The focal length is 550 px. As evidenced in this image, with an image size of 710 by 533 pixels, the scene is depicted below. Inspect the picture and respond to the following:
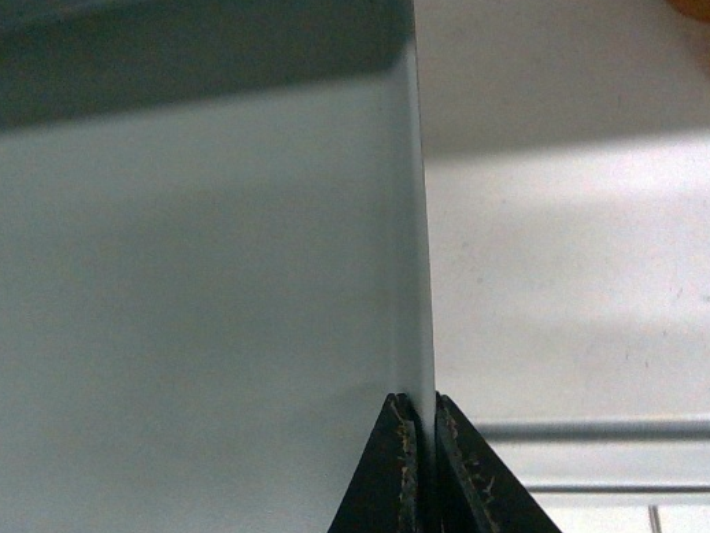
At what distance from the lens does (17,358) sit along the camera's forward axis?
0.133 meters

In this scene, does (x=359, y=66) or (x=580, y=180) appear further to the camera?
(x=580, y=180)

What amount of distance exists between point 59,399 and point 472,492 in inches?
3.92

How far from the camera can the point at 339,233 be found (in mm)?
120

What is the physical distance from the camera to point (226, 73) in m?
0.149

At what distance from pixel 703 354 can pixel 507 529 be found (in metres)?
0.178

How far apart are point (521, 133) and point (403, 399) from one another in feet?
0.708

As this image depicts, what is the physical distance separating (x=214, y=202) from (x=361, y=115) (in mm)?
41

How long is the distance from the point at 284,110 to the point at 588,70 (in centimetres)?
21.1

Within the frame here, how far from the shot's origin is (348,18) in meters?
0.143

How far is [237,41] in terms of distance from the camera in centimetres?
15.2

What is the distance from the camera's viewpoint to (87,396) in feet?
0.405

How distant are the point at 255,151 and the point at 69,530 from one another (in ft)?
0.308

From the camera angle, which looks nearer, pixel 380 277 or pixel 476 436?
pixel 476 436

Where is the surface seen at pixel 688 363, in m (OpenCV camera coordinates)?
(0.126, 0.037, 0.203)

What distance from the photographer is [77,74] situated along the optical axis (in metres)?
0.167

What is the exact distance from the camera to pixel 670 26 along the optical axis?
28.3cm

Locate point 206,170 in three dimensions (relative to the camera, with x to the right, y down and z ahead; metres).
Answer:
(-0.037, -0.024, 0.137)

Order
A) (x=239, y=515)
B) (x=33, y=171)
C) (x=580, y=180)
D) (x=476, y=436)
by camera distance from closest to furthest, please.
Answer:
1. (x=476, y=436)
2. (x=239, y=515)
3. (x=33, y=171)
4. (x=580, y=180)

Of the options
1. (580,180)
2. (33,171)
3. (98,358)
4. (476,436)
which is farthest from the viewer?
(580,180)

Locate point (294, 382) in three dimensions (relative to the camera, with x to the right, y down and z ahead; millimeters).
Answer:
(-12, 24, 111)

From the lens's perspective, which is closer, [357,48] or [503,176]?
[357,48]

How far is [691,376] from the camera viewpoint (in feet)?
0.658
